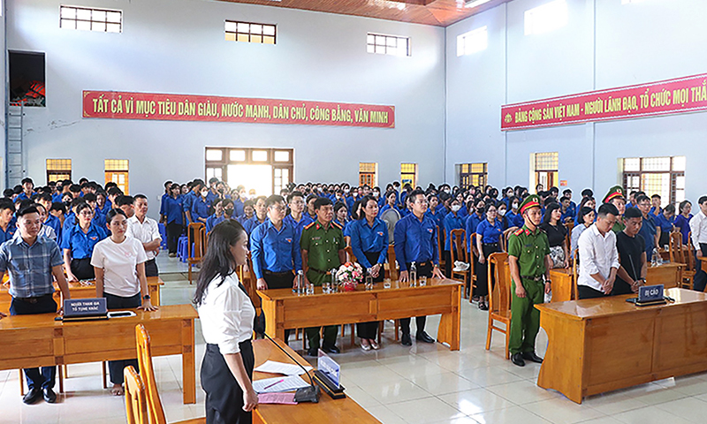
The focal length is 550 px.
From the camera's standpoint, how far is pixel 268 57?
16219 millimetres

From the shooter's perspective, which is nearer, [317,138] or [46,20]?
[46,20]

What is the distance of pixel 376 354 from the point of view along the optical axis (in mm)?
5934

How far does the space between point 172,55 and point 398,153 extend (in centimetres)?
747

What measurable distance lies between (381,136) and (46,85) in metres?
9.53

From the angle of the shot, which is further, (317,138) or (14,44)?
(317,138)

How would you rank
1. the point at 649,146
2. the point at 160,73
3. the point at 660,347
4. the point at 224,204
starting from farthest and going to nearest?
the point at 160,73, the point at 649,146, the point at 224,204, the point at 660,347

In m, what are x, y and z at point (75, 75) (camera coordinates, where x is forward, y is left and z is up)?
(14.19, 7.17, 3.52)

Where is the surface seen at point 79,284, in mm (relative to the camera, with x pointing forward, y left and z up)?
(5527, 2747, -732)

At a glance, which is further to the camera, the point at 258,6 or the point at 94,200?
the point at 258,6

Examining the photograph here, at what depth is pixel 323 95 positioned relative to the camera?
17.0 metres

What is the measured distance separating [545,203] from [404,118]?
27.9 ft

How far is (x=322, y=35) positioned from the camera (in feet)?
55.3

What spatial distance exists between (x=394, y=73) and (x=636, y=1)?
7.52 m

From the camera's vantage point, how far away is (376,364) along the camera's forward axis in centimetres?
562

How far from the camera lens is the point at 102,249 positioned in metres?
4.58

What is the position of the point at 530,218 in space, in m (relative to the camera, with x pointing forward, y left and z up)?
(5.46, -1.76, -0.07)

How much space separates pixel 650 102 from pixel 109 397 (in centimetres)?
1177

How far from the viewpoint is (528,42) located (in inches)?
595

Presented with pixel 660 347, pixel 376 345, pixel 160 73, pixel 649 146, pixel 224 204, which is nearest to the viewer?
pixel 660 347

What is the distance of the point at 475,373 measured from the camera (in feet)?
17.6

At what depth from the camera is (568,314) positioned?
4.57 m

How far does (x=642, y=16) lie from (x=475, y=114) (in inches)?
230
